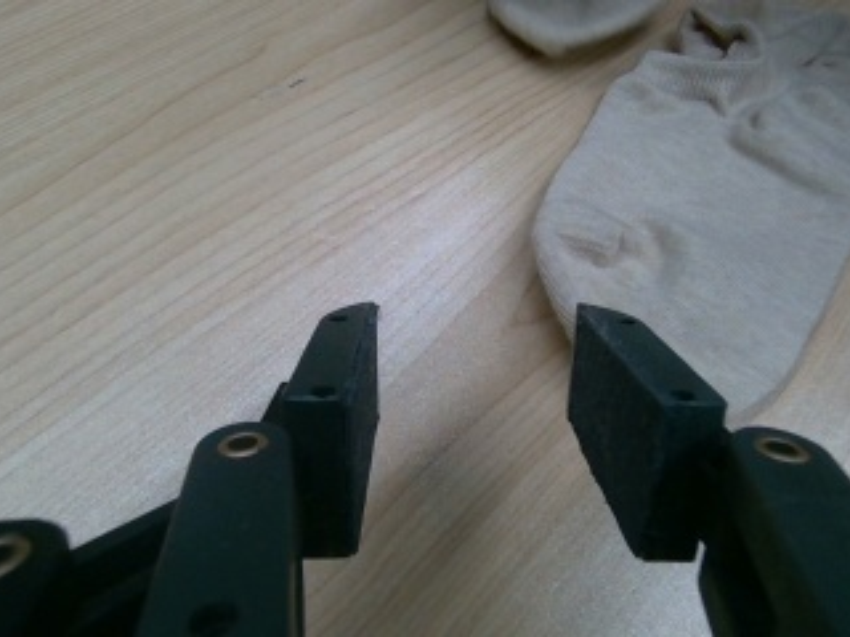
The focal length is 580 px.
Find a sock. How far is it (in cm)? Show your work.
Pixel: (710, 205)
Opposite edges: (596, 113), (849, 254)
Apparent size = sqrt((849 - 596)^2 + (254 - 113)^2) = 290 px
Real size ≈ 8.5 cm
Distance = focal length * real size / apparent size = 580 * 8.5 / 290 = 17.0 cm
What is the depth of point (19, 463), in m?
0.12
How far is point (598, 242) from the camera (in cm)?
15.7
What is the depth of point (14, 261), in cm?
14.9
